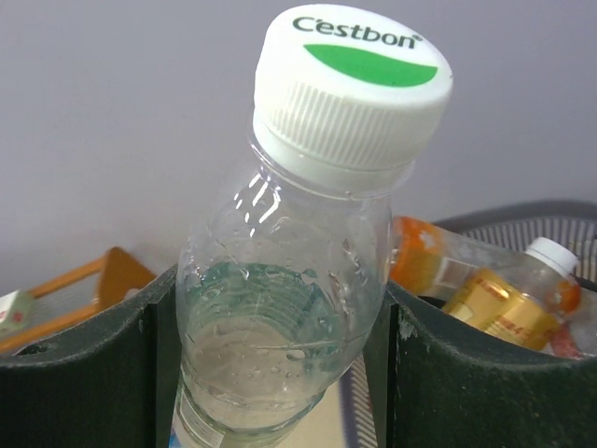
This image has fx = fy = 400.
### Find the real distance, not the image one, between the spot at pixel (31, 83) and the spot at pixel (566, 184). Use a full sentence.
The distance of the spot at pixel (31, 83) from the spot at pixel (566, 184) is about 65.1 centimetres.

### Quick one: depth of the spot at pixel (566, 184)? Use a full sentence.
The spot at pixel (566, 184) sits 53.3 centimetres from the camera.

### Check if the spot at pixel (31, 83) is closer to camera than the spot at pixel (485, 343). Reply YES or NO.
NO

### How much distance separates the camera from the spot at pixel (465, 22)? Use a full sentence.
The image puts the spot at pixel (465, 22) at a depth of 38.3 centimetres.

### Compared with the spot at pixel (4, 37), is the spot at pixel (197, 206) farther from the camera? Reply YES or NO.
YES

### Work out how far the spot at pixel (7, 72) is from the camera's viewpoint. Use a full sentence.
Looking through the camera, the spot at pixel (7, 72) is about 40.5 centimetres away.

